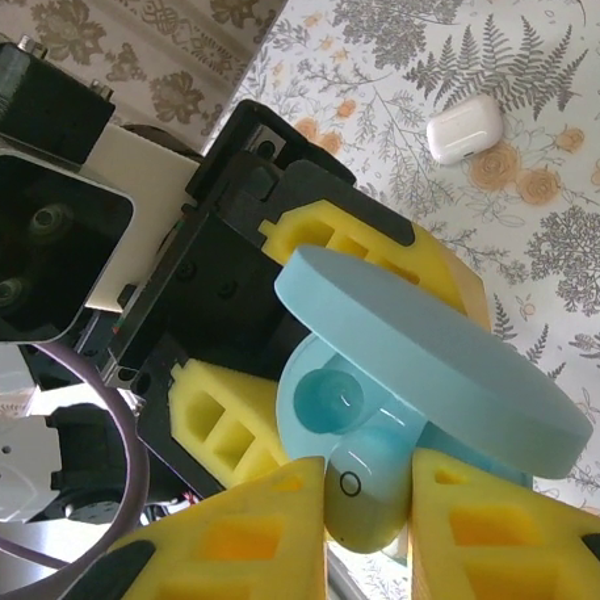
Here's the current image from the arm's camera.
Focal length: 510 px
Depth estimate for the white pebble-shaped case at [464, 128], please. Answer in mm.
396
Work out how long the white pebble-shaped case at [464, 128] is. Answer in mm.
60
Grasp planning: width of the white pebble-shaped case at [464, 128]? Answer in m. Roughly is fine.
0.04
